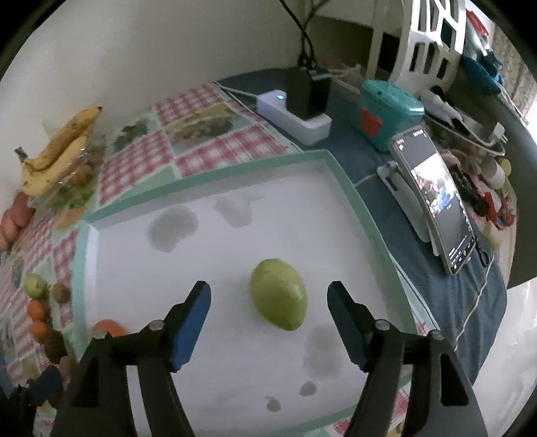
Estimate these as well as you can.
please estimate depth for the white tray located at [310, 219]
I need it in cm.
19.4 centimetres
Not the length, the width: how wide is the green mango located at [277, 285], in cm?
5.0 centimetres
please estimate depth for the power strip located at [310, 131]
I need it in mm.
233 millimetres
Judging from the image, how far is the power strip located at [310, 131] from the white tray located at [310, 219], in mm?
120 millimetres
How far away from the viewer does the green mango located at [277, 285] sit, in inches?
5.2 inches
